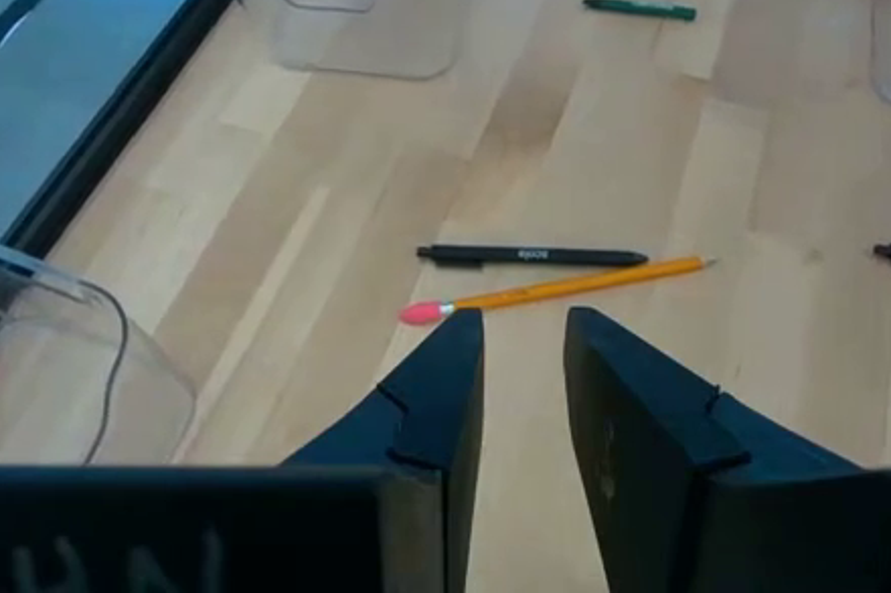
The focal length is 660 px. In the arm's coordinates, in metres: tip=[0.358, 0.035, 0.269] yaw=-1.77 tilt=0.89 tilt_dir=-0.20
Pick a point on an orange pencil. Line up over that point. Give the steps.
Orange pencil: pixel (420, 312)
Where the gripper would land: (486, 541)
Gap right in the picture ≈ -0.039 m
Gap up in the picture ≈ 0.128 m
Picture right, in the arm's axes = (cos(yaw), sin(yaw)) = (cos(-1.77), sin(-1.77)) = (-0.198, -0.980)
Picture up, in the arm's axes = (-sin(yaw), cos(yaw)) = (0.980, -0.198)
Move = gap right × picture right + gap up × picture up = -0.039 × (-0.198, -0.980) + 0.128 × (0.980, -0.198) = (0.133, 0.013) m
Target = tip + move = (0.358, 0.035) + (0.133, 0.013) = (0.491, 0.048) m
Distance to move = √(0.133² + 0.013²) = 0.134 m
Lined up before the move (within 0.02 m)? 0.134 ≥ 0.02, so no
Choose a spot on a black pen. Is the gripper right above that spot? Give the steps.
Black pen: pixel (450, 256)
Where the gripper would land: (486, 541)
Gap right in the picture ≈ -0.020 m
Gap up in the picture ≈ 0.165 m
Picture right, in the arm's axes = (cos(yaw), sin(yaw)) = (cos(-1.77), sin(-1.77)) = (-0.198, -0.980)
Picture up, in the arm's axes = (-sin(yaw), cos(yaw)) = (0.980, -0.198)
Move = gap right × picture right + gap up × picture up = -0.020 × (-0.198, -0.980) + 0.165 × (0.980, -0.198) = (0.166, -0.013) m
Target = tip + move = (0.358, 0.035) + (0.166, -0.013) = (0.524, 0.022) m
Distance to move = √(0.166² + (-0.013)²) = 0.167 m
Lined up (within 0.02 m)? 0.167 ≥ 0.02, so no
